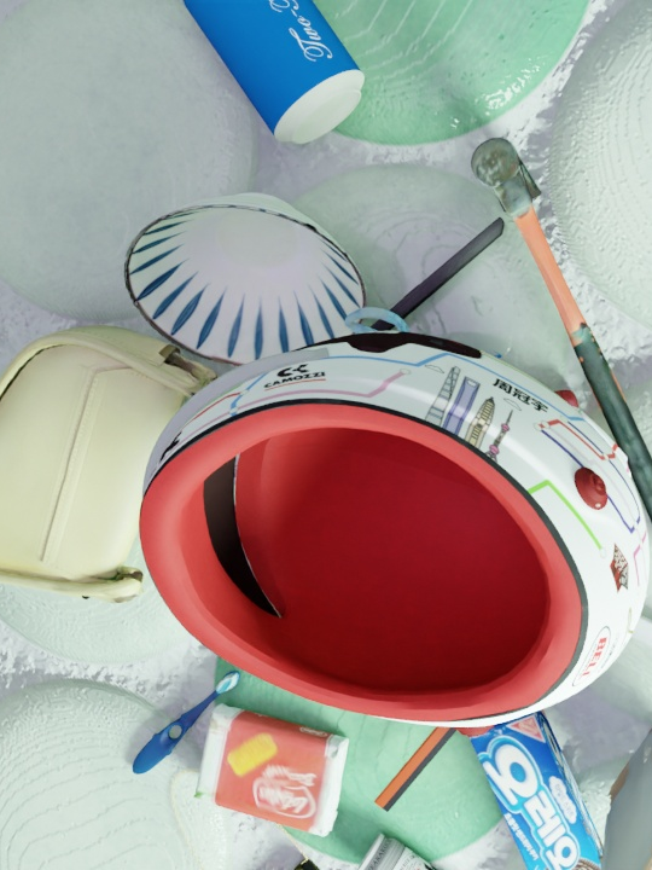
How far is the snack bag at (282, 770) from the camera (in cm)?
88.8
